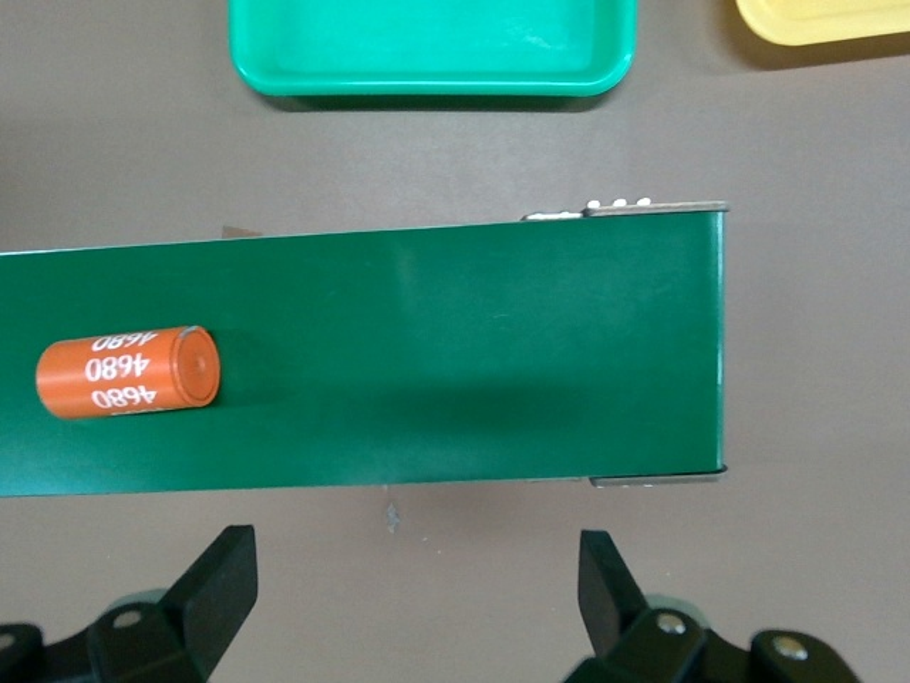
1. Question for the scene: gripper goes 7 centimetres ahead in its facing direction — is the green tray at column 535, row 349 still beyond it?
yes
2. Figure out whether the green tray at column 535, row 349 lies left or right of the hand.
right
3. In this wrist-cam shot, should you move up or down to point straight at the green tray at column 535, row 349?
up
